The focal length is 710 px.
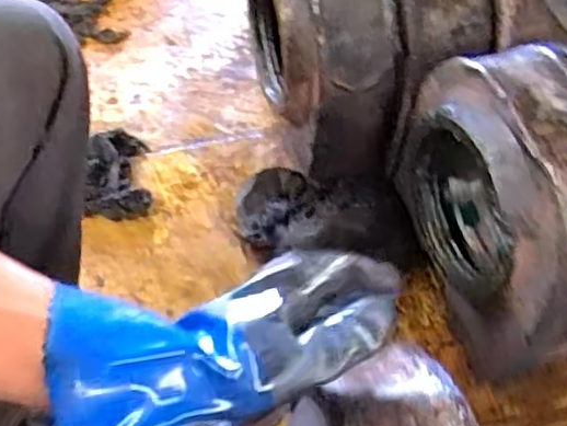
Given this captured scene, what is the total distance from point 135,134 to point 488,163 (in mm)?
531

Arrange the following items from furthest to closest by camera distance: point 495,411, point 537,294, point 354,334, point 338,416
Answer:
1. point 495,411
2. point 537,294
3. point 338,416
4. point 354,334

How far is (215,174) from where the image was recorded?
98.3 cm

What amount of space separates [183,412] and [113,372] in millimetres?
43

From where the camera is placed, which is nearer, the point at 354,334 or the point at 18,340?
the point at 18,340

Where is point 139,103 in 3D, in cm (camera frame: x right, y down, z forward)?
(-21.8, -16.5, 106.5)

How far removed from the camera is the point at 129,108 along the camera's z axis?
105.6 centimetres

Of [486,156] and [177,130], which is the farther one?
[177,130]

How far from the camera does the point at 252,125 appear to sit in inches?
40.74

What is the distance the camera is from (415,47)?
2.714 feet

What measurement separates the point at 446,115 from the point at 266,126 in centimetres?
35.3

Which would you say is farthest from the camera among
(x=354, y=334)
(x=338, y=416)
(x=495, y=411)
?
(x=495, y=411)

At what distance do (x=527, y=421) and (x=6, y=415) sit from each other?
21.86 inches

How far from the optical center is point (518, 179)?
2.174ft

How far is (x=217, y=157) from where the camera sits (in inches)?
39.44

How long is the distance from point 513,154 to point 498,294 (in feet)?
0.450

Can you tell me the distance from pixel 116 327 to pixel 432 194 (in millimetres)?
519

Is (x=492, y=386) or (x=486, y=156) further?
(x=492, y=386)

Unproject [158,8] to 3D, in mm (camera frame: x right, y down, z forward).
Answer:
(-207, -338, 1157)

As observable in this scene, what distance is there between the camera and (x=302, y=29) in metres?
0.788

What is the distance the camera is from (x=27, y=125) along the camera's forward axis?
0.450 metres

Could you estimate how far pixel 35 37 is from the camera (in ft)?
1.449

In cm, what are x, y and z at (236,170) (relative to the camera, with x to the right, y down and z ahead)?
(-6.4, -5.9, 98.0)
